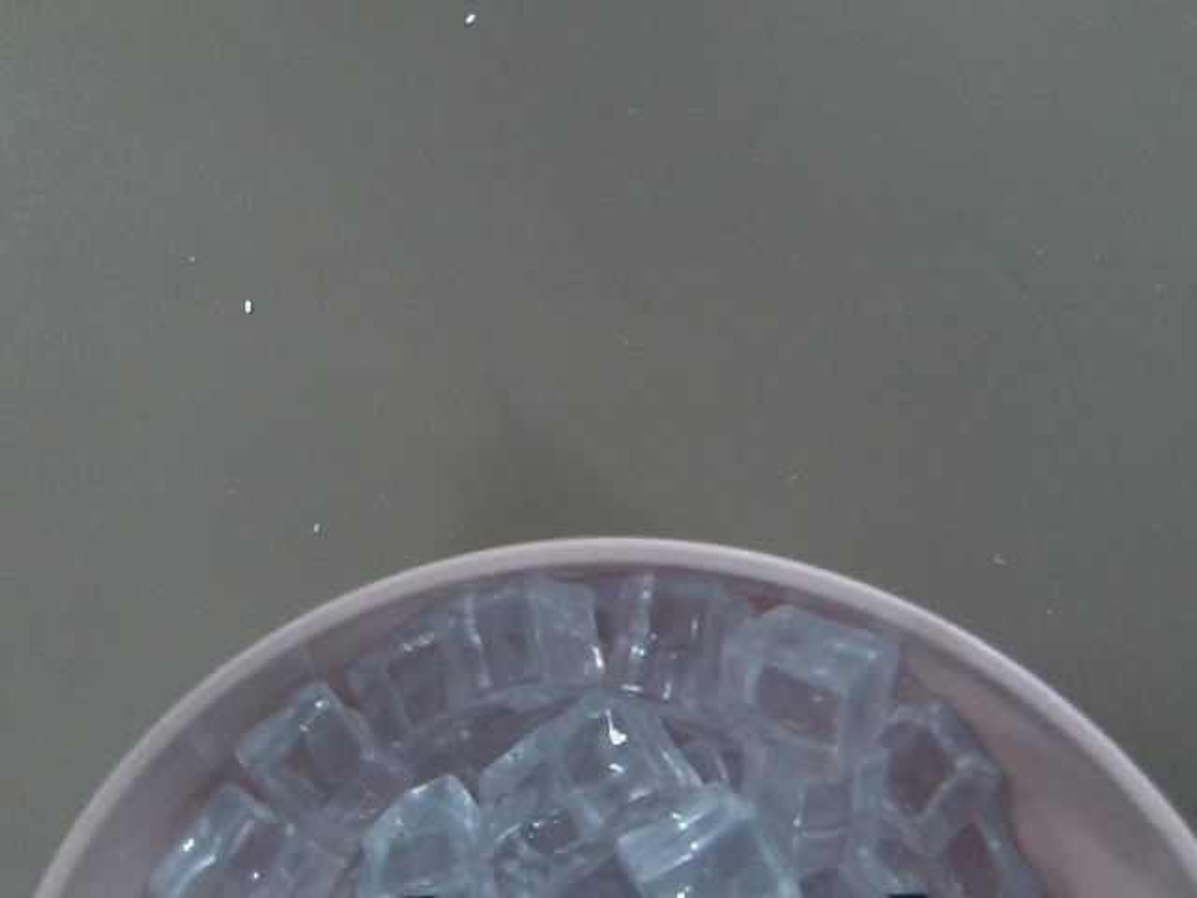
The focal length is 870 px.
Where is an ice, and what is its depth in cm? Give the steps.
Location: (313, 756)
Edge pixels: (273, 716), (371, 822)
Apparent size = sqrt((371 - 273)**2 + (822 - 716)**2) = 144 px
Physical size ~ 2.8 cm
Depth = focal length * physical size / apparent size = 870 * 2.8 / 144 = 16.9 cm
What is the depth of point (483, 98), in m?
0.23
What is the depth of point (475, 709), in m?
0.17
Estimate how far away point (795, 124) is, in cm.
22.0
